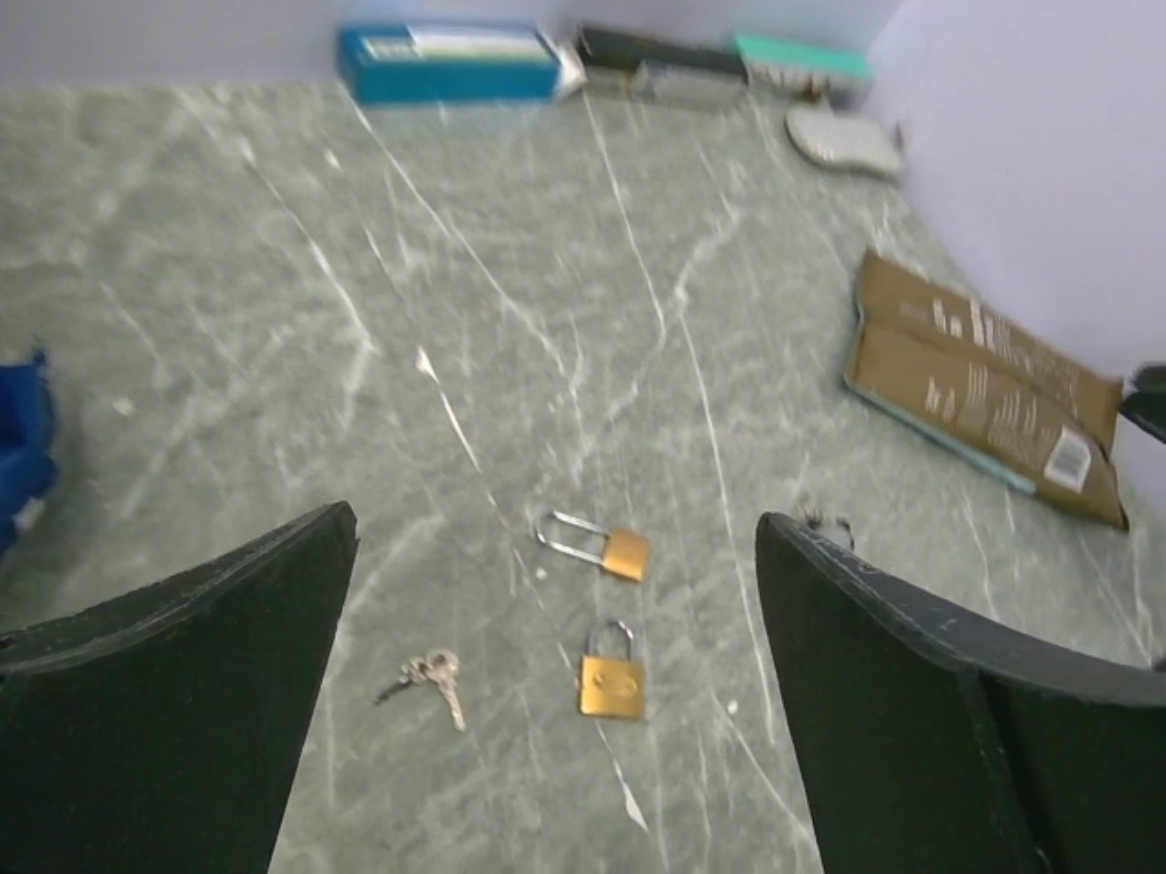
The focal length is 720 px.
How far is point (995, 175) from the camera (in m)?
0.753
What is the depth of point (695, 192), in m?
0.677
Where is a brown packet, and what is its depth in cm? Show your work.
Pixel: (897, 295)
Edges: (858, 275), (1116, 419)
Apparent size = √((1116 - 858)² + (419 - 275)²) = 295 px
True size ≈ 29.1 cm
Depth = focal length · true size / apparent size = 720 · 29.1 / 295 = 71.0 cm
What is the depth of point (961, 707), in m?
0.069
